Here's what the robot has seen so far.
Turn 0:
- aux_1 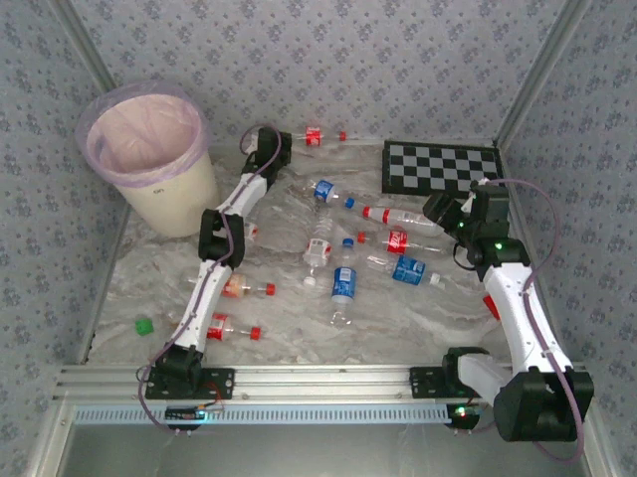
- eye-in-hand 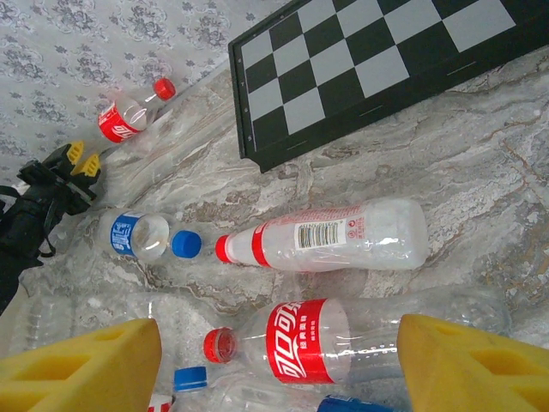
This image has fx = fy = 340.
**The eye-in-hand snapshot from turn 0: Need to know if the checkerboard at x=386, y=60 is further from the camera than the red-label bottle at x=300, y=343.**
Yes

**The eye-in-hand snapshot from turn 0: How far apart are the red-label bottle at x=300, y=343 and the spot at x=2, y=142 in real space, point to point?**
About 0.615 m

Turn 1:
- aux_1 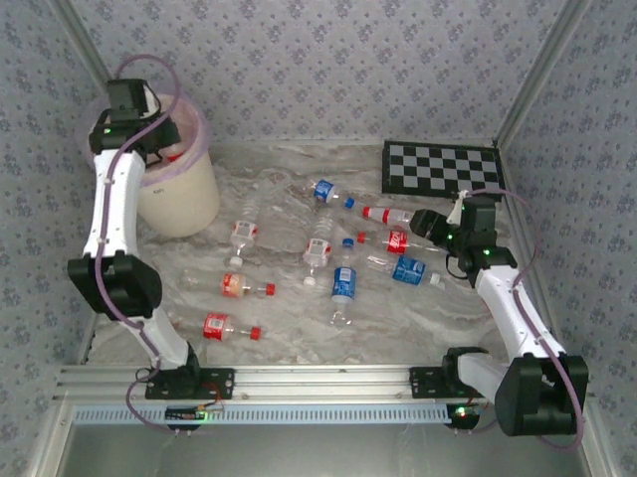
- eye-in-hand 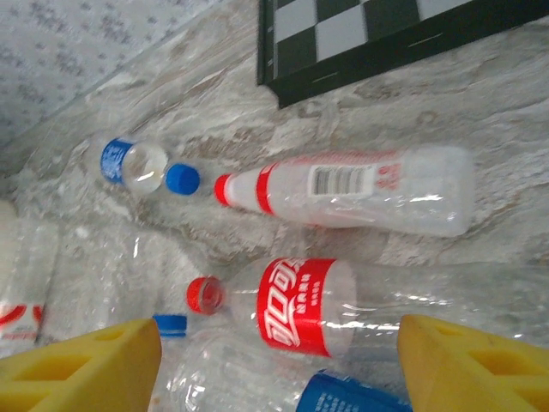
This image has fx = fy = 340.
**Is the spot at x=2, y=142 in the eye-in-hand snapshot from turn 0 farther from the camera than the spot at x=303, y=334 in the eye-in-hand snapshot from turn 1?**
Yes

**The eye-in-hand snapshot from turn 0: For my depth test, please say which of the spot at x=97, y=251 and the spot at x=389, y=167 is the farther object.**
The spot at x=97, y=251

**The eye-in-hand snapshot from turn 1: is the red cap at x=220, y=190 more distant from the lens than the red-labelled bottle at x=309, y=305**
Yes

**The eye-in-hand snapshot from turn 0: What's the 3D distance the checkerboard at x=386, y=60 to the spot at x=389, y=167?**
About 0.096 m

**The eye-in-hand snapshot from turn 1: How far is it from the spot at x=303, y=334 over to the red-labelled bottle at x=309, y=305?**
About 0.018 m

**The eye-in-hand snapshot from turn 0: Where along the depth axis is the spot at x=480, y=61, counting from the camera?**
About 0.275 m

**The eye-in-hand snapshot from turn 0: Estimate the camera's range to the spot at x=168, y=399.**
About 0.342 m

